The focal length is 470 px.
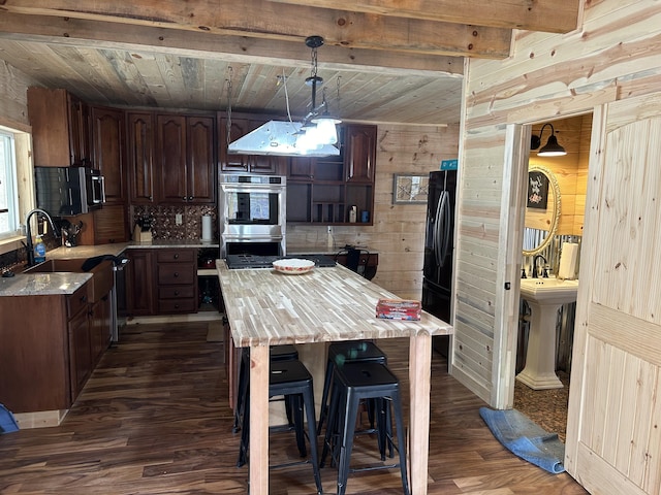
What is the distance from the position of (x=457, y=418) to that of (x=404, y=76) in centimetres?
253

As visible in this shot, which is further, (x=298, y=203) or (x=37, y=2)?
(x=298, y=203)

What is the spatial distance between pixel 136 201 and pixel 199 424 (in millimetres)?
2937

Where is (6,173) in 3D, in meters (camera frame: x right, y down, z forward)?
(-2.51, -0.57, 3.67)

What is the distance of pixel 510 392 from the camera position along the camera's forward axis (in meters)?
3.17

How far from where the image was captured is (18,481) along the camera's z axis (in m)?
2.34

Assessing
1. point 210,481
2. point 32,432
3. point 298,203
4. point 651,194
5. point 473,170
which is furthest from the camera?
point 298,203

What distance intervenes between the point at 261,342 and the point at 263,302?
0.61 meters

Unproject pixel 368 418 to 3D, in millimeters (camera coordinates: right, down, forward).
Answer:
(241, 1091, 3020)

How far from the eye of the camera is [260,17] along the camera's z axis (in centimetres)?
252

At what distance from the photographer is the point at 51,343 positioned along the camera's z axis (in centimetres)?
282

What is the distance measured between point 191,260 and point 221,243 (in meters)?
0.36

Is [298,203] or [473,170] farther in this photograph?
[298,203]

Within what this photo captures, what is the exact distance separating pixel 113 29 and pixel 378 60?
1711mm

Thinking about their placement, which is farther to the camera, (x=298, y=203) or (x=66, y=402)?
(x=298, y=203)

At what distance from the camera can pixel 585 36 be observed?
2.41 metres

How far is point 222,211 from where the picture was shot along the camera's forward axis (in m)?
5.02

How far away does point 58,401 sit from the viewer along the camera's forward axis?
2863 millimetres

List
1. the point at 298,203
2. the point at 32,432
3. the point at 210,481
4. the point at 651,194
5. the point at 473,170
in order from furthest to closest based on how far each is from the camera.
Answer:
1. the point at 298,203
2. the point at 473,170
3. the point at 32,432
4. the point at 210,481
5. the point at 651,194

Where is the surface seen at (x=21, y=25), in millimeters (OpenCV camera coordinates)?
(-1770, -1274, 2707)

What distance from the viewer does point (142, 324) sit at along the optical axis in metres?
4.99

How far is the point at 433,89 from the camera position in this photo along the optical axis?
4.07m

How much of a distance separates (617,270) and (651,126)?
64cm
